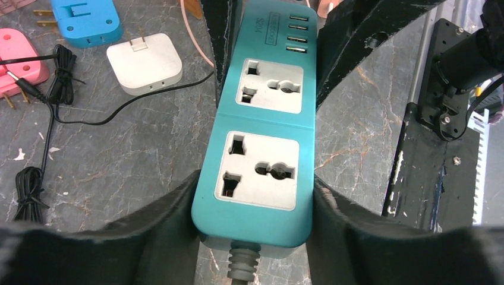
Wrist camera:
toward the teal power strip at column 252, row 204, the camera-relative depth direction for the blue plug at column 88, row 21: closer
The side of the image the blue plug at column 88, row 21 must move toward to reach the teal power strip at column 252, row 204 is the right.
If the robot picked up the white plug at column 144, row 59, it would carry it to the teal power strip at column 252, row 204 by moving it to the right in the frame.
